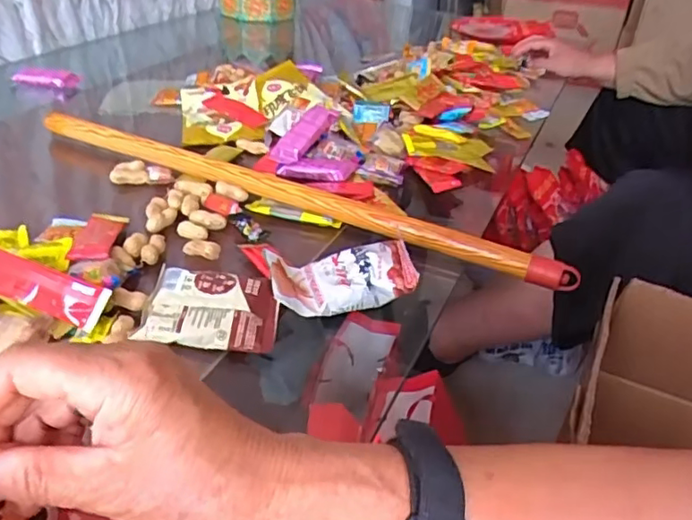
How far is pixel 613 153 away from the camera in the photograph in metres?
1.22

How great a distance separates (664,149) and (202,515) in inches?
47.60

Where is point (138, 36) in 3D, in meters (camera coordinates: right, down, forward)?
(-0.372, -0.400, 1.071)

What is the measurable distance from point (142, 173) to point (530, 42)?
74.9cm

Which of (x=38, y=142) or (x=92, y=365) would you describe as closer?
(x=92, y=365)

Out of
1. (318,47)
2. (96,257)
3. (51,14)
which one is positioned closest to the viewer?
(96,257)

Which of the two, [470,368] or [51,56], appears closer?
[51,56]

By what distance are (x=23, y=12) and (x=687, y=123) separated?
1.12 metres

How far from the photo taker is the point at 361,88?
0.79 meters

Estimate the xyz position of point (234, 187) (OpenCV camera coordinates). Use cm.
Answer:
(-11.6, -7.5, 62.0)

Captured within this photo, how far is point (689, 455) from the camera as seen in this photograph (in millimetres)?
303

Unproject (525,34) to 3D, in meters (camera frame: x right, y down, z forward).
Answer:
(0.330, -0.415, 1.105)

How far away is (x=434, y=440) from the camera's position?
0.29m

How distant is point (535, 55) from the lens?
3.405 feet

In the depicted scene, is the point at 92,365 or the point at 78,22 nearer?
the point at 92,365

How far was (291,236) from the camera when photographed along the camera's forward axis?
0.61m

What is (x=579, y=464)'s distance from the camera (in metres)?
0.30

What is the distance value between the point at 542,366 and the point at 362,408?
1.381 feet

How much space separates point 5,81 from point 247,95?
36.1 cm

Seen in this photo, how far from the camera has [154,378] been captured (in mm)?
238

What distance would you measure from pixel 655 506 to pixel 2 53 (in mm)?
966

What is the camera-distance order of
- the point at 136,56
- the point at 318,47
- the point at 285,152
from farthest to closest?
the point at 318,47
the point at 136,56
the point at 285,152

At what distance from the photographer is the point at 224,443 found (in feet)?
0.80
